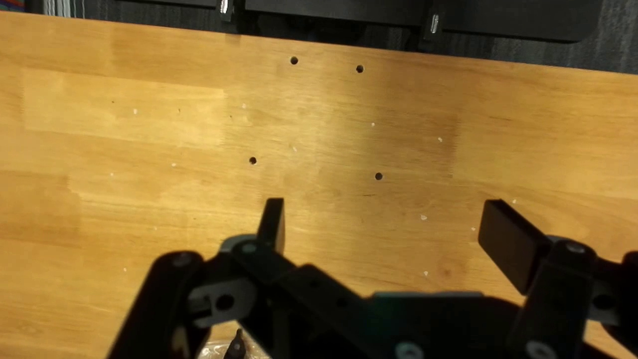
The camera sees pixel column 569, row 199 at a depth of 0.438m.
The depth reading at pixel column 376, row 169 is 0.454m.
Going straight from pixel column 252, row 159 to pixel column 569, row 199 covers 0.389m.
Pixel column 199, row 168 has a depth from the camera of 0.474m.
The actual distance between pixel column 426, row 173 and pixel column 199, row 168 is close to 0.289m.
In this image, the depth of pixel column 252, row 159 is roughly 0.468m.
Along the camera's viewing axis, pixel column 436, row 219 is 0.454m out.
